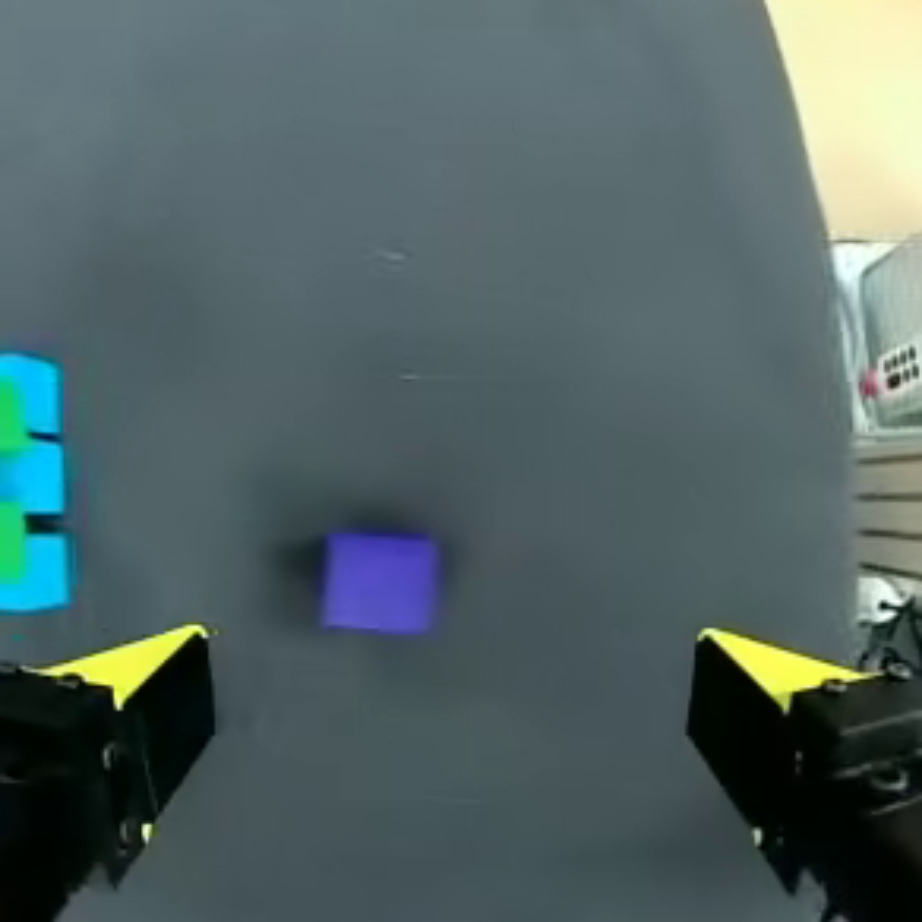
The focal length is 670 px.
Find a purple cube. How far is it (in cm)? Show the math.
Location: (380, 582)
Endpoints: (323, 580), (437, 586)
Size in pixels = √((437 - 323)² + (586 - 580)²) = 114 px
True size ≈ 3.6 cm
Distance = focal length × true size / size in pixels = 670 × 3.6 / 114 = 21.2 cm
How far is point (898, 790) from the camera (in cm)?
5.1
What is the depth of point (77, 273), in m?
0.260
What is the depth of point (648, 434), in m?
0.228
